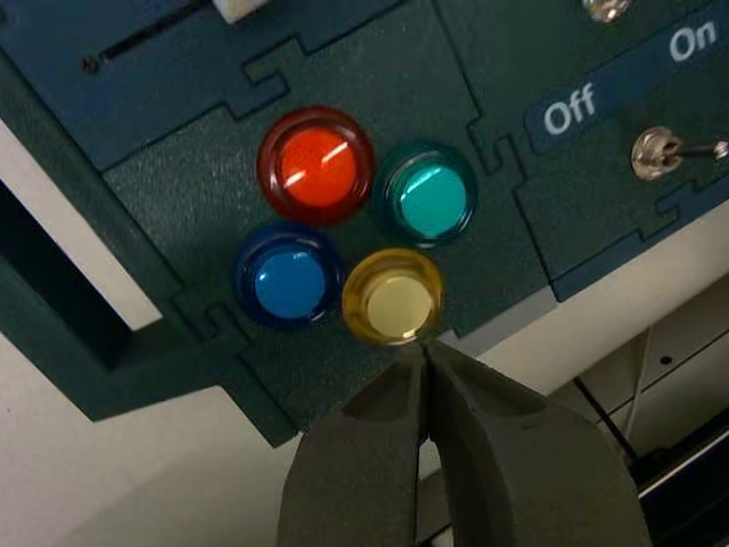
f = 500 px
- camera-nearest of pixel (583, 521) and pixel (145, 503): pixel (583, 521)
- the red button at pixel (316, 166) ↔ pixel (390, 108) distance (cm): 2.8
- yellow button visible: True.
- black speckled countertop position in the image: Not in the image.
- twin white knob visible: False.
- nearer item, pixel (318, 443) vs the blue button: pixel (318, 443)
